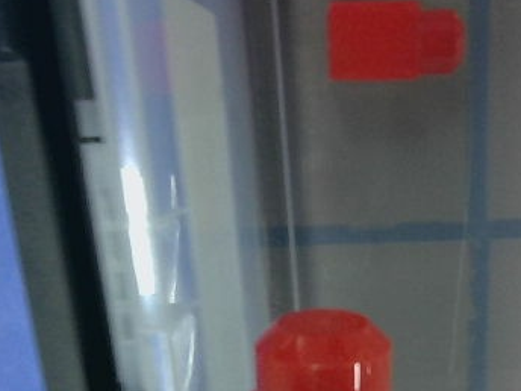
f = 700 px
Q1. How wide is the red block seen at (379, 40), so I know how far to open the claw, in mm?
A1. 31 mm

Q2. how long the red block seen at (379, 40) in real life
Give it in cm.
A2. 5.8 cm

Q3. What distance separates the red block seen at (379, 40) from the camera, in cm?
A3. 29.1 cm

